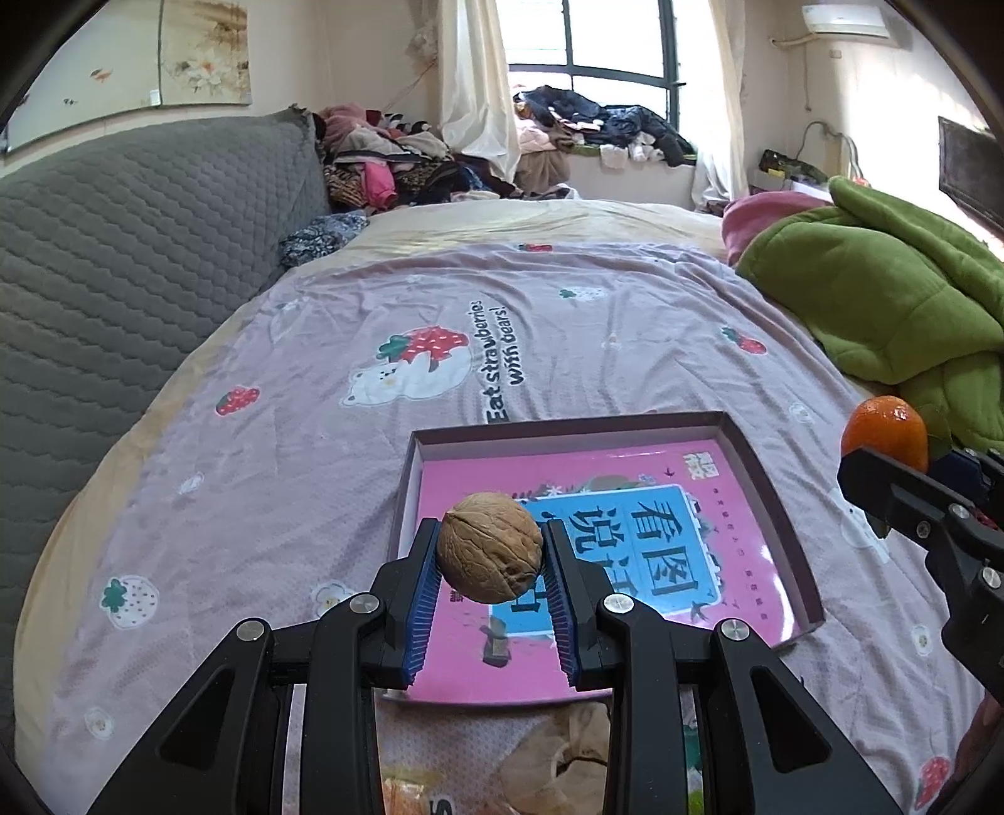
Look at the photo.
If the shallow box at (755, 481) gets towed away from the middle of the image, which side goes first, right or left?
Right
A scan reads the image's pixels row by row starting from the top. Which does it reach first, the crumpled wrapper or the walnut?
The walnut
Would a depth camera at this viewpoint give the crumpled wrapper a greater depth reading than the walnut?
Yes
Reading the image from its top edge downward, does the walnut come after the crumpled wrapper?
No
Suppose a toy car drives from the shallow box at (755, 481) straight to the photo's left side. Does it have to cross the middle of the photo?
Yes
